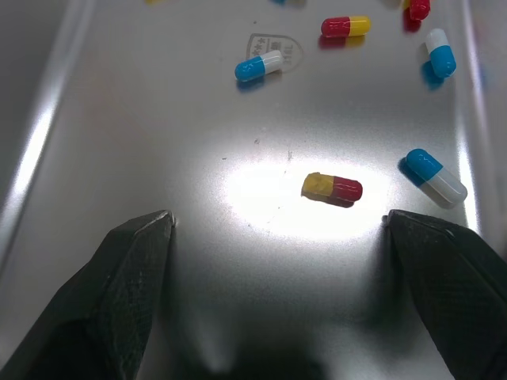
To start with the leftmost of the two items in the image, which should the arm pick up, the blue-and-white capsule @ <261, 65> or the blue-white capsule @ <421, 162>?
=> The blue-and-white capsule
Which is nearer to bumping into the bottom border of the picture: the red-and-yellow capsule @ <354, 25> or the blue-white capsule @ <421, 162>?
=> The blue-white capsule
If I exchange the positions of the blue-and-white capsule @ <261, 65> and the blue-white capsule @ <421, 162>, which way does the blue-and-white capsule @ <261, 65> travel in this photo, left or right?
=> Right
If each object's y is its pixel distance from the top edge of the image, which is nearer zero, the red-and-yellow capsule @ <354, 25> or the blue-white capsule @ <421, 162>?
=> The red-and-yellow capsule
